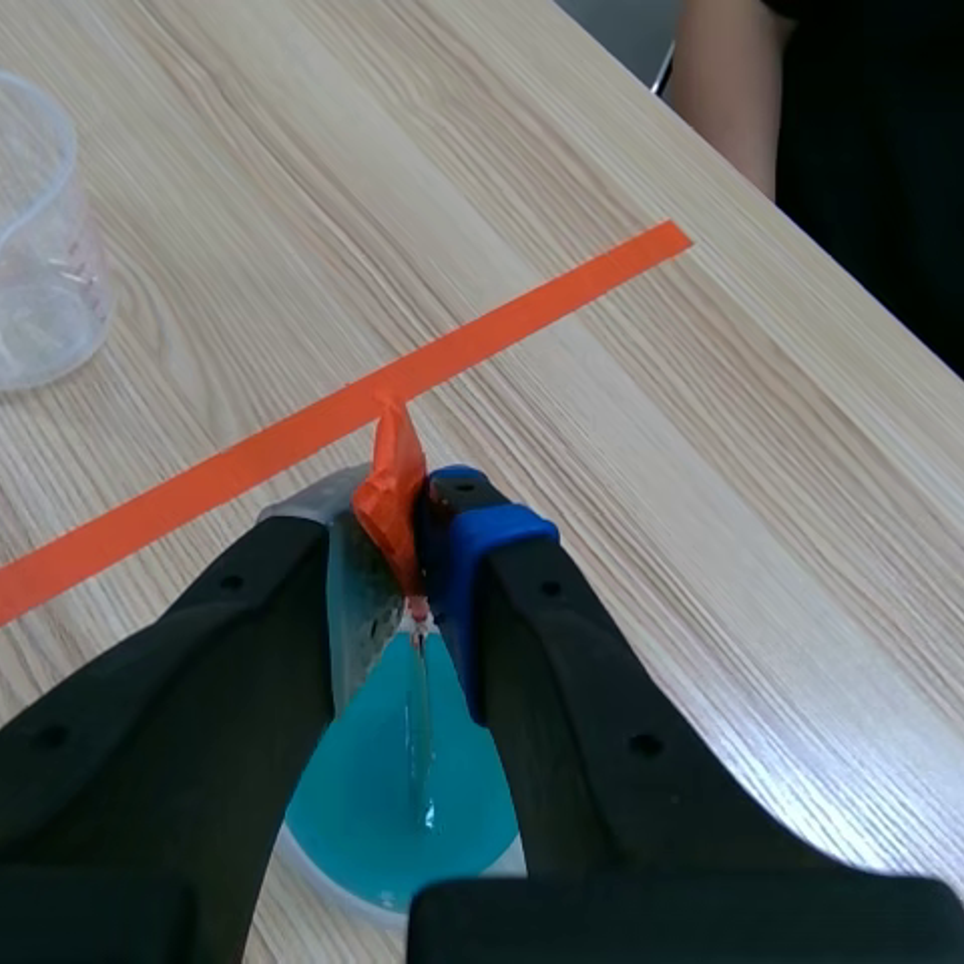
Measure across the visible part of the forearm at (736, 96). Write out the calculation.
Actual size ≈ 8.1 cm
Edges: (669, 89), (780, 101)
Apparent size = sqrt((780 - 669)^2 + (101 - 89)^2) = 112 px
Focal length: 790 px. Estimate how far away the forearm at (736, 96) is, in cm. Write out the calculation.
Depth = focal length * actual size / apparent size = 790 * 8.1 / 112 = 57.1 cm
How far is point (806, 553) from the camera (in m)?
0.340
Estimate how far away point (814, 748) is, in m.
0.302
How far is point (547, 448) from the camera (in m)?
0.342
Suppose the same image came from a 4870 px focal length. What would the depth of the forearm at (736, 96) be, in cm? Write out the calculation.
Depth = focal length * actual size / apparent size = 4870 * 8.1 / 112 = 352.2 cm
